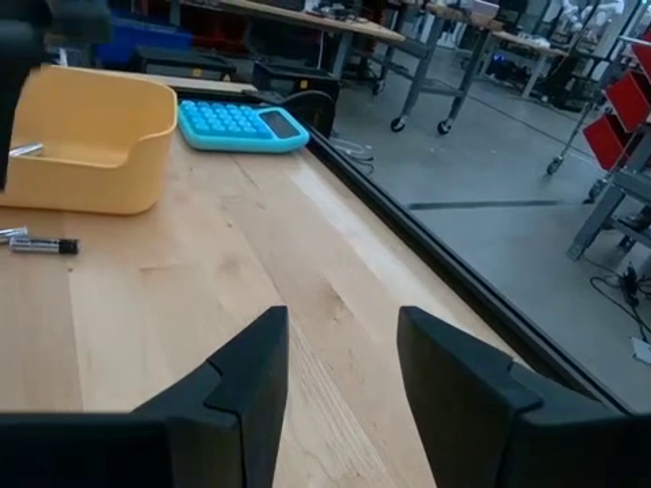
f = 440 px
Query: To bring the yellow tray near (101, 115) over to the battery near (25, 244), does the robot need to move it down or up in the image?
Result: down
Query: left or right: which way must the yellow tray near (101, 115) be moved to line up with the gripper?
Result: right
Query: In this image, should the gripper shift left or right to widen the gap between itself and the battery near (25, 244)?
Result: right
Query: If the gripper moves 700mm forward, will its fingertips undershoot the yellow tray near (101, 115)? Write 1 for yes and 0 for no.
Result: 0
